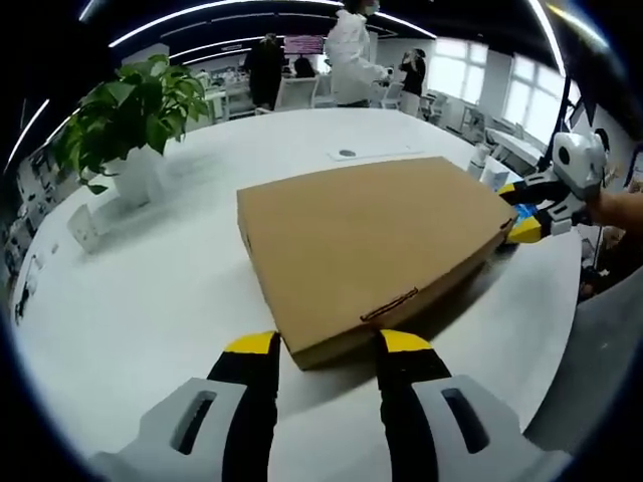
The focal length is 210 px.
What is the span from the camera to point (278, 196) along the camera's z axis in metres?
0.169

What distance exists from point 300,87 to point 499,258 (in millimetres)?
2044

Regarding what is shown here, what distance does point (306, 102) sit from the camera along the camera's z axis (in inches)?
72.31

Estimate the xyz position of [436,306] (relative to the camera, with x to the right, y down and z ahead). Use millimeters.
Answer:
(119, 76, 206)

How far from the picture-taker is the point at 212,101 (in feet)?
7.276

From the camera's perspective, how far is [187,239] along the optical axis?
26.0 centimetres

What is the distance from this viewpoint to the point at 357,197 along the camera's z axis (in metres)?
0.171

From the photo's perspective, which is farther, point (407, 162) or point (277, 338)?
point (407, 162)

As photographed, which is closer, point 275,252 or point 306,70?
point 275,252

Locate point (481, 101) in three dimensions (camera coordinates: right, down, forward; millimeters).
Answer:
(3450, -3086, 3101)

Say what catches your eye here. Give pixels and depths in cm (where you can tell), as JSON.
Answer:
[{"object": "closed cardboard shoe box", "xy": [367, 241], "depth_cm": 13.8}, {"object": "white round table", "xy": [151, 301]}]

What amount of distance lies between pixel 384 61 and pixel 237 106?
4.895 metres

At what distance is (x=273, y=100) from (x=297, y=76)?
48.2 cm

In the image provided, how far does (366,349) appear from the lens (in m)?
0.174

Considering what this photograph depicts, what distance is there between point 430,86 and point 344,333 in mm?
6098

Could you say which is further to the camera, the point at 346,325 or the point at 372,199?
the point at 372,199

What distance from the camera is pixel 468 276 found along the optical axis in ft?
0.771

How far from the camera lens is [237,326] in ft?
0.597
